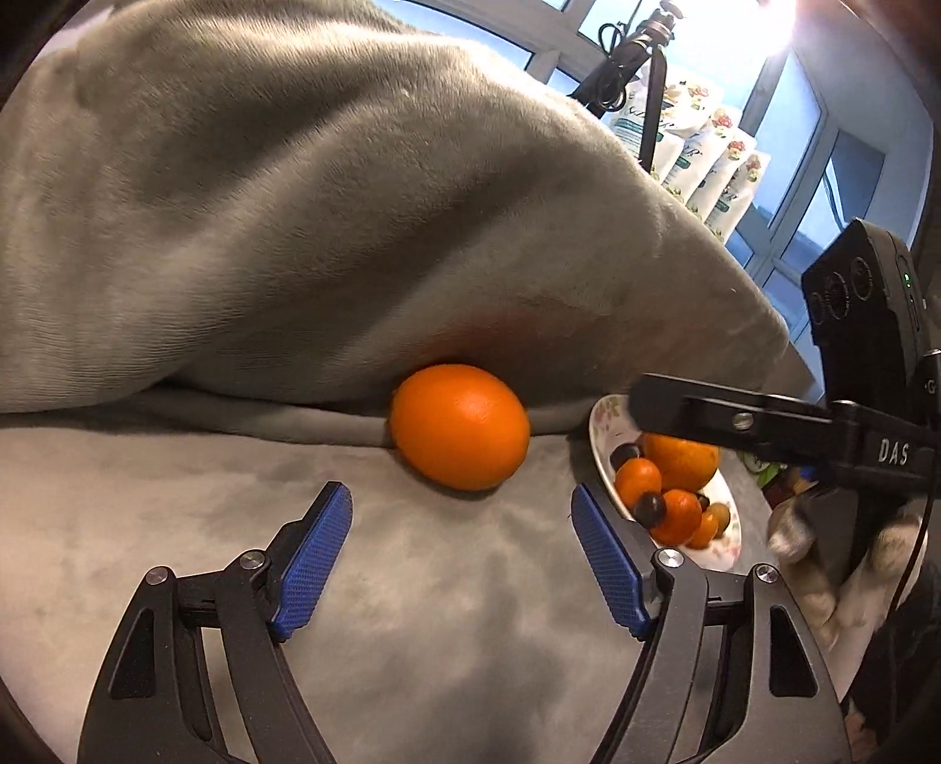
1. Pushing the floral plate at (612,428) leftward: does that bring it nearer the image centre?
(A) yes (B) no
A
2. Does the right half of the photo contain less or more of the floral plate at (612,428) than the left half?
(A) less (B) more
B
